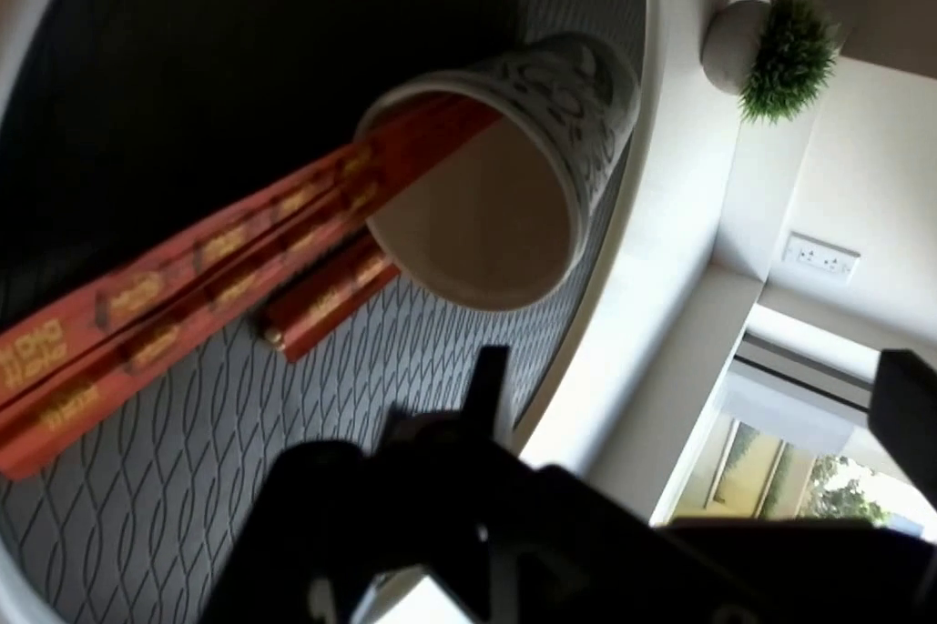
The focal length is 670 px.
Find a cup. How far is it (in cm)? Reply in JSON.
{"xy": [482, 231], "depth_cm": 26.9}
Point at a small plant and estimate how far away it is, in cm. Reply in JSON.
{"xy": [789, 75], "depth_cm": 62.0}
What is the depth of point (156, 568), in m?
0.228
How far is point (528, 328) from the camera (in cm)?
45.4
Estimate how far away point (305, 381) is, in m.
0.264
